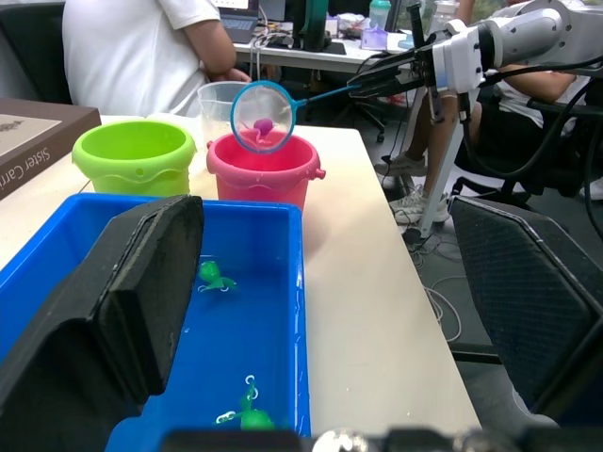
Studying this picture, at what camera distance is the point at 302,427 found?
0.167m

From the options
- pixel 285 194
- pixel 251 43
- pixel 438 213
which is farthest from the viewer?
pixel 438 213

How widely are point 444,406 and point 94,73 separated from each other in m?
0.925

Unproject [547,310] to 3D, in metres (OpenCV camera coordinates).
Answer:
(0.043, 0.015, 0.063)

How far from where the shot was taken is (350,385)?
0.260 m

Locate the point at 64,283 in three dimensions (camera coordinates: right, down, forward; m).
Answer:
(-0.037, 0.009, 0.058)

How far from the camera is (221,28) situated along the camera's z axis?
88.9cm

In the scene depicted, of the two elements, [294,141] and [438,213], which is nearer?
[294,141]

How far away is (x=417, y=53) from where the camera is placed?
356mm

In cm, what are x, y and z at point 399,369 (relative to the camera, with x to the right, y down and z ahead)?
(7.6, 11.0, 27.7)

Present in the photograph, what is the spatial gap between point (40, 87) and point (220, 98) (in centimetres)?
62.8

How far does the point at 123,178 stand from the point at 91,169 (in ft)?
0.097

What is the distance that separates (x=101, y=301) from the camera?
55mm

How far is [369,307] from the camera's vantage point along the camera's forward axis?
32.8 cm

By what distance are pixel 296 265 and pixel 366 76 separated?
0.766ft

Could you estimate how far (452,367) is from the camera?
0.282 meters

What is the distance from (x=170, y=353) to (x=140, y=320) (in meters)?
0.015

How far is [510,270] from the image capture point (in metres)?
0.072

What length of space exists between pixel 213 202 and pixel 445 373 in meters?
0.226

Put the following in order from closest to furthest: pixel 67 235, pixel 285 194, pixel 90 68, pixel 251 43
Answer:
pixel 67 235 < pixel 285 194 < pixel 90 68 < pixel 251 43

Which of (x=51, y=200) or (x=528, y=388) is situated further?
(x=51, y=200)

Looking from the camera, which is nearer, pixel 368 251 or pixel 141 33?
pixel 368 251

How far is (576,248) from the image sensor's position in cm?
6.4
